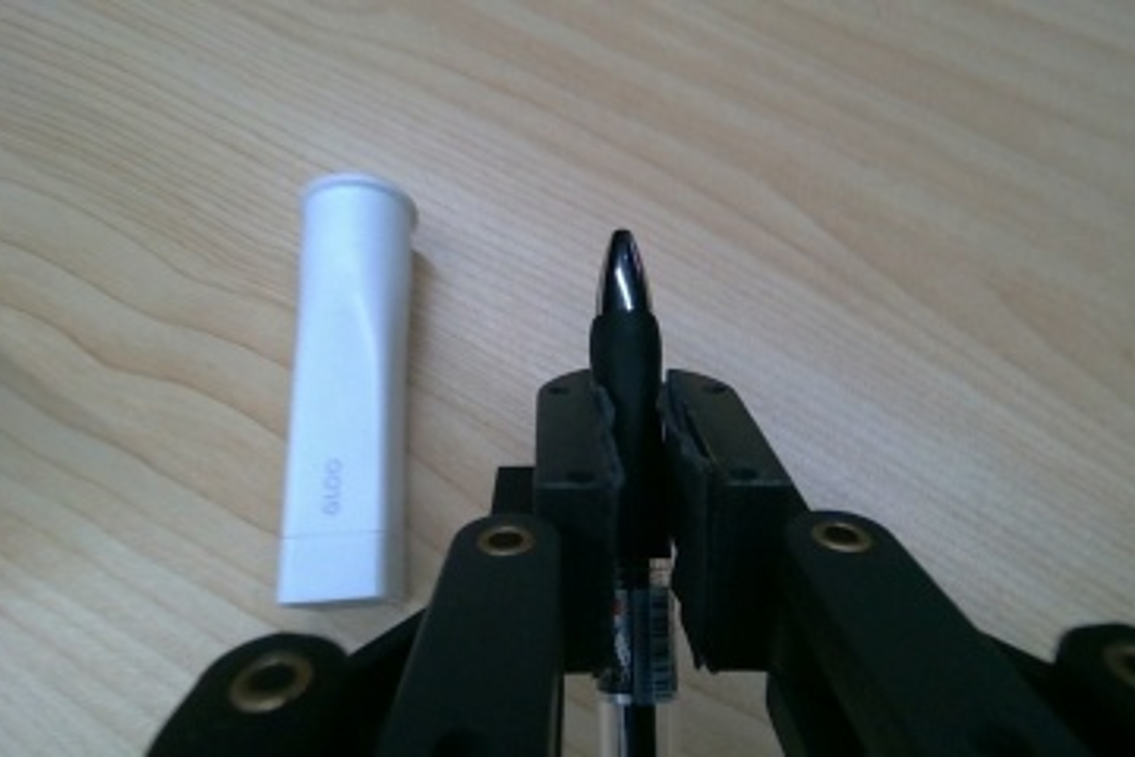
How wide is the white glue stick, for grasping purposes? Give it in inches.
approx. 0.9 inches
From end to end, how long is the white glue stick? Give it in inches.
approx. 3.5 inches
Can you tell how far the white glue stick is from the camera? Give it in inches.
approx. 5.3 inches
Depth to the black pen, please. Give it in inches.
approx. 4.1 inches
